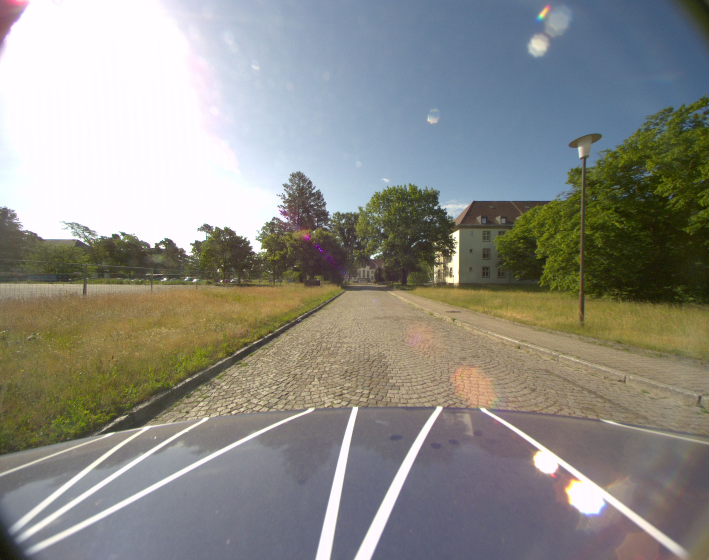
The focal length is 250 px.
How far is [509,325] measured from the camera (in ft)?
29.1

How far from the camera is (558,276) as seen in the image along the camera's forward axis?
49.4 feet

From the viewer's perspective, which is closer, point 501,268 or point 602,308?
point 602,308

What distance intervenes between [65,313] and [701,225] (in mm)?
25049

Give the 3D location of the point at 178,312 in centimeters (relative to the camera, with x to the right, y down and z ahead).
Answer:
(-543, 92, 763)

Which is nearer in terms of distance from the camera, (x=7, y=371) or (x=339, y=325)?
(x=7, y=371)

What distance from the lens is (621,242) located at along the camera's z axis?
44.5 feet

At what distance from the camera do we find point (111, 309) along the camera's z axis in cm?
685

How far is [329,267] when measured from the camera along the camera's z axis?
150 ft

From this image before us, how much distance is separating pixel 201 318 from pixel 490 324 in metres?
9.58

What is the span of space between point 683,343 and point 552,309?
590cm

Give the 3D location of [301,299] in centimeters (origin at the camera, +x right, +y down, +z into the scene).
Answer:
(-318, 97, 1441)

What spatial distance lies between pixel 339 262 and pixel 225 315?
39.6 m

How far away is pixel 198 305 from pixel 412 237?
110ft

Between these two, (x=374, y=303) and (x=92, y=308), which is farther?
(x=374, y=303)

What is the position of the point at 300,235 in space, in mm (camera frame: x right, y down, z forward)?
(-9765, -8392, 44107)

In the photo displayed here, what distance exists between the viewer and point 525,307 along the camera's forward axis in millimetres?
10792

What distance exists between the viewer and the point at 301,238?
4486 cm

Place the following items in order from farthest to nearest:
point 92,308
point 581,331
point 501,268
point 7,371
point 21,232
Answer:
point 21,232 > point 501,268 > point 92,308 > point 581,331 > point 7,371

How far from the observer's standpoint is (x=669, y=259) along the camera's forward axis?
48.1 ft

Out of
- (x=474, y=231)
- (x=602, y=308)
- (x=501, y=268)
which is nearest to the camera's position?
(x=602, y=308)

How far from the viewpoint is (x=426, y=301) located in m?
18.8

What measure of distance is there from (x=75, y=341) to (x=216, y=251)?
47534 mm
